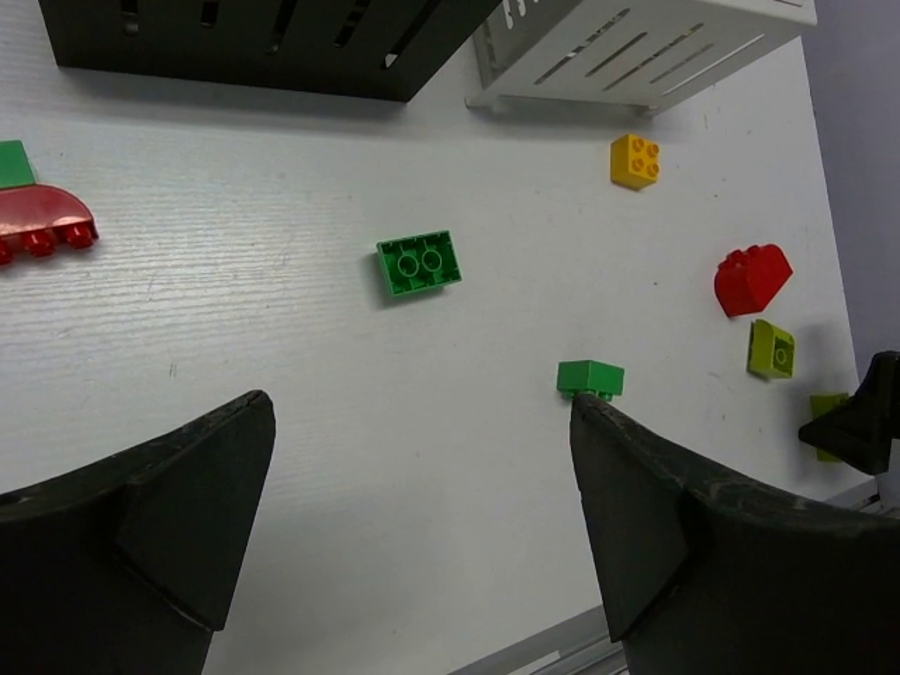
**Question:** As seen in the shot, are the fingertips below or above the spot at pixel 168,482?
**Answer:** above

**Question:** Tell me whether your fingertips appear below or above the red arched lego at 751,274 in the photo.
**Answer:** below

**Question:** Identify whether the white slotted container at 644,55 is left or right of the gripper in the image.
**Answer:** right

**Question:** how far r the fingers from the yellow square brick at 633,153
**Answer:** ~350mm

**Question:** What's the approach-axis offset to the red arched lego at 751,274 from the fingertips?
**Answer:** ~253mm

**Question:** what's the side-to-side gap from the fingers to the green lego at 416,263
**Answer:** left by 9mm

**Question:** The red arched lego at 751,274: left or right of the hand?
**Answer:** right

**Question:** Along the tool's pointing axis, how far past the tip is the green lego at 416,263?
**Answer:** ~157mm

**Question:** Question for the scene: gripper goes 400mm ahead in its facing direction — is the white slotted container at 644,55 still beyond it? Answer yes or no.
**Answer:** no

